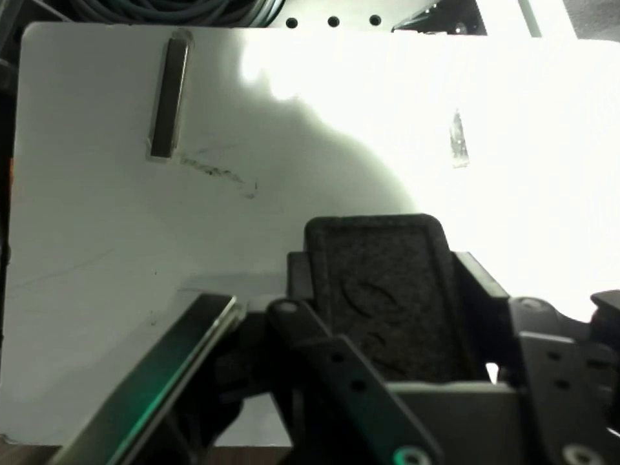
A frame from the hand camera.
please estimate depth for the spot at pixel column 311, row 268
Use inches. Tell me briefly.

It's roughly 6.1 inches from the lens.

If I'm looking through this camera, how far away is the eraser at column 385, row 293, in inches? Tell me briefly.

Roughly 6.3 inches from the viewpoint.

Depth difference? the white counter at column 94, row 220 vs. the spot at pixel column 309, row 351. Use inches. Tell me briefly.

By about 5.0 inches.

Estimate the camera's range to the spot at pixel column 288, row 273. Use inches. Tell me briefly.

Estimated at 5.9 inches.

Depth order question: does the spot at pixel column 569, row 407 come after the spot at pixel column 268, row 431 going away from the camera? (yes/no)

no

